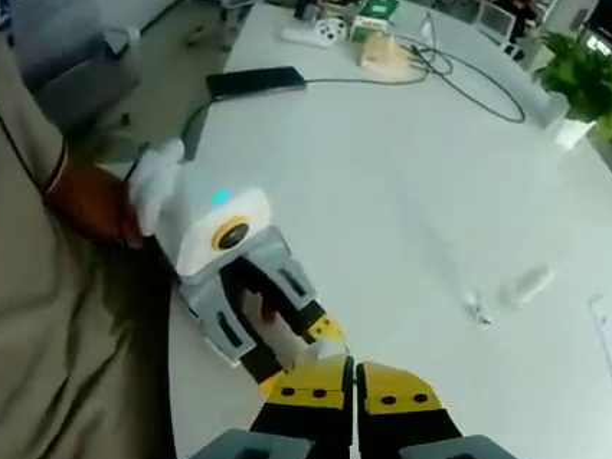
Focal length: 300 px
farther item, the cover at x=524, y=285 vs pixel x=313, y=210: pixel x=313, y=210
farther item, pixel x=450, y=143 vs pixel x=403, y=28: pixel x=403, y=28
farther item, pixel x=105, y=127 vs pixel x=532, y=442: pixel x=105, y=127
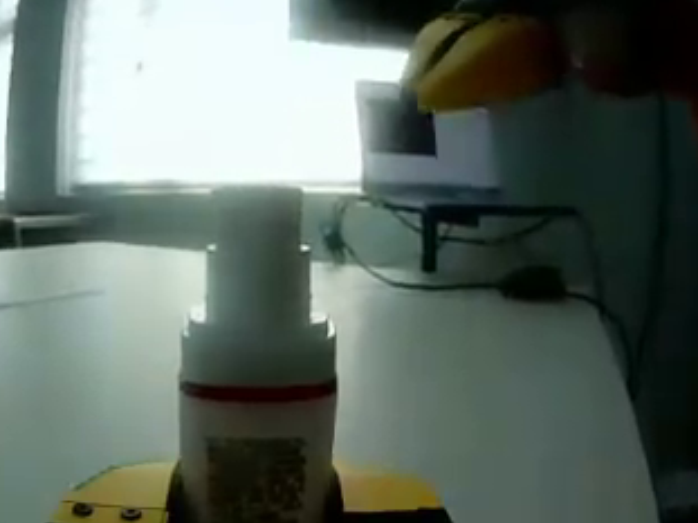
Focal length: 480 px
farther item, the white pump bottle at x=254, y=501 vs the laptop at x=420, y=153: the laptop
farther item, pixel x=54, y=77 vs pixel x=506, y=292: pixel x=54, y=77
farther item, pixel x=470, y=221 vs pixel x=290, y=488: pixel x=470, y=221
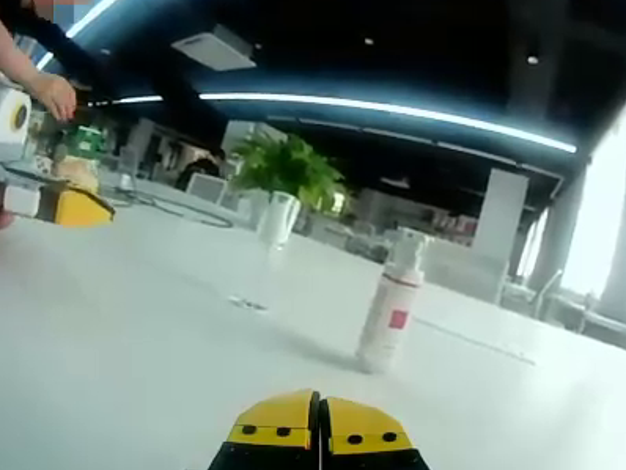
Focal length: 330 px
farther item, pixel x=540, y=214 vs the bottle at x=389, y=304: pixel x=540, y=214
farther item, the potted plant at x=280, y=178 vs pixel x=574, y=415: the potted plant at x=280, y=178
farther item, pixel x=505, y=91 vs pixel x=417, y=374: pixel x=505, y=91
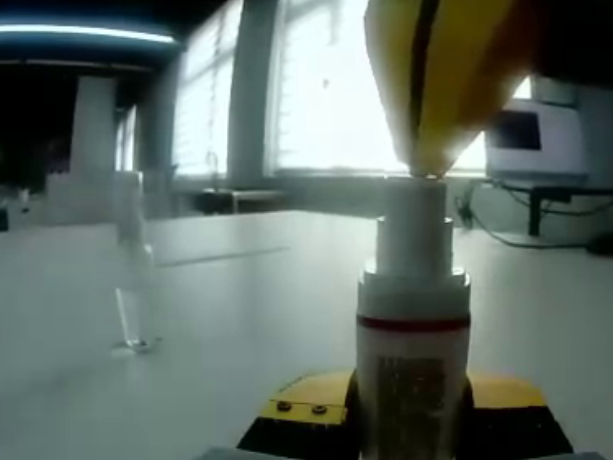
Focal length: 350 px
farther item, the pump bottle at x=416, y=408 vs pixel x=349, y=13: pixel x=349, y=13
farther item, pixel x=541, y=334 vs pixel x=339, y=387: pixel x=541, y=334
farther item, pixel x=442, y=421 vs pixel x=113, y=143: pixel x=113, y=143
